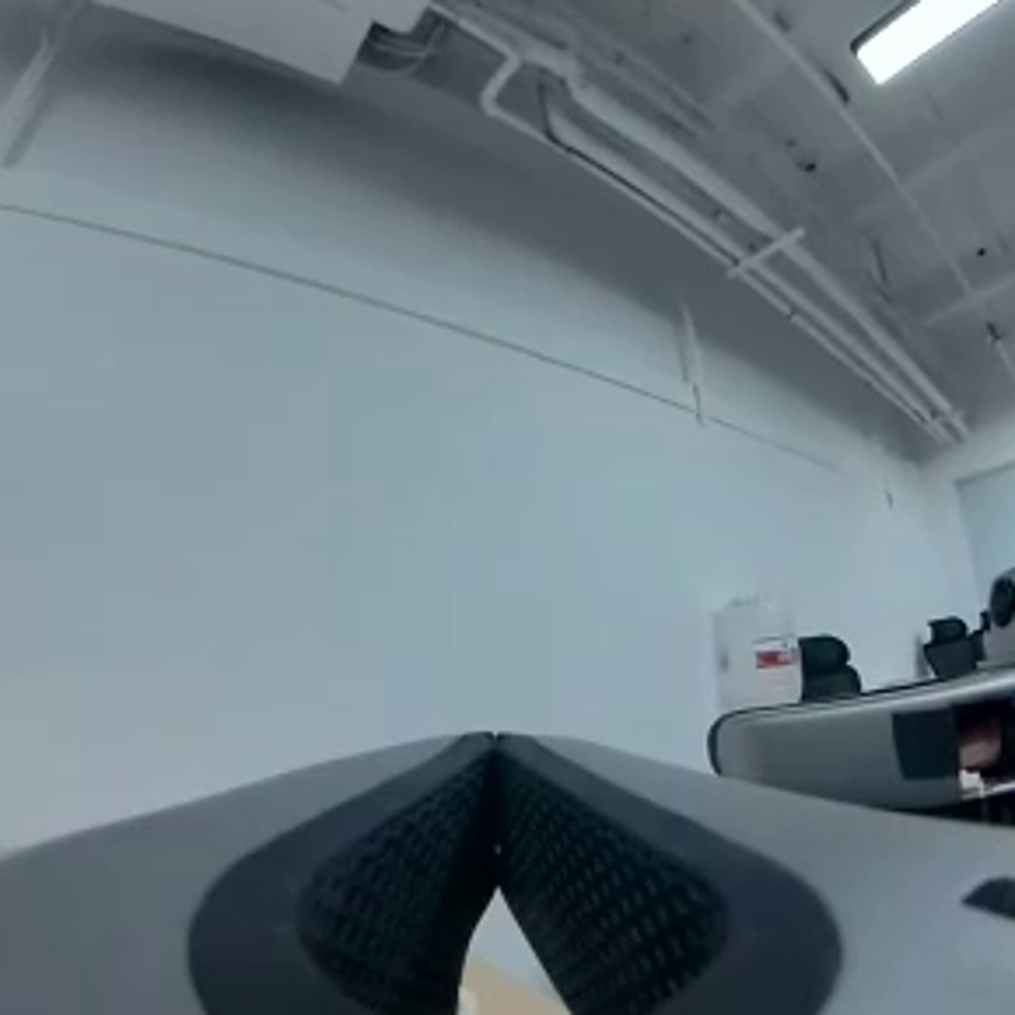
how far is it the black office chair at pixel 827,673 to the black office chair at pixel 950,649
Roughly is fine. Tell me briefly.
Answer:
Just about 76 inches.
